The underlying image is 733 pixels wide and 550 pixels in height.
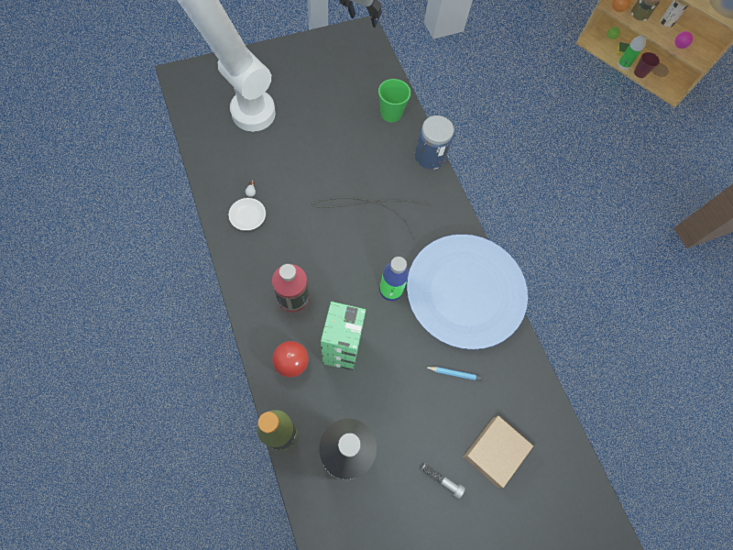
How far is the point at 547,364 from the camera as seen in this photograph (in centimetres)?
110.7

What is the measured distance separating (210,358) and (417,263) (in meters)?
1.098

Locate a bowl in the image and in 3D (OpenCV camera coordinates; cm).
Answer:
[246, 214], at (-27.1, -13.8, 119.1)

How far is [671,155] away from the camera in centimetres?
240.7

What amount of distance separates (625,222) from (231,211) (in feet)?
5.861

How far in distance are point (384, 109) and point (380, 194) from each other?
0.707ft

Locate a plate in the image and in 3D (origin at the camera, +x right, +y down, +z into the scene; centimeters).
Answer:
(467,291), at (22.2, 3.7, 115.2)

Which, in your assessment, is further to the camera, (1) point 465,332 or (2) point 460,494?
(1) point 465,332

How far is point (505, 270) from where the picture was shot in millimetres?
1167

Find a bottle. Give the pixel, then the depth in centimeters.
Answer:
(277,430), 83.4 centimeters

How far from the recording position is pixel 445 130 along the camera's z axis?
3.856 feet

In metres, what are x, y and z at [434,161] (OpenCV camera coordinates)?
(0.161, -0.266, 1.233)

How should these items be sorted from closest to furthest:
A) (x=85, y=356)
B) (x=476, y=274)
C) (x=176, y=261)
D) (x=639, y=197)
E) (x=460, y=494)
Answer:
(x=460, y=494), (x=476, y=274), (x=85, y=356), (x=176, y=261), (x=639, y=197)

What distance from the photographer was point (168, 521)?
1734 mm

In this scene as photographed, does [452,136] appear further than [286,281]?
Yes

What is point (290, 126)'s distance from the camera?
1.291m

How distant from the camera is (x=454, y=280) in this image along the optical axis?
116.1 centimetres

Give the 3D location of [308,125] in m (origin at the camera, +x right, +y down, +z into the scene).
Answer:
(-0.144, -0.370, 1.296)

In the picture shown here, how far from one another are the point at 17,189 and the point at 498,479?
7.117ft

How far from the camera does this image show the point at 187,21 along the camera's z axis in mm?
2530

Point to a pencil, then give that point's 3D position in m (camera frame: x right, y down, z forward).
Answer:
(456, 373), at (0.185, 0.202, 1.078)
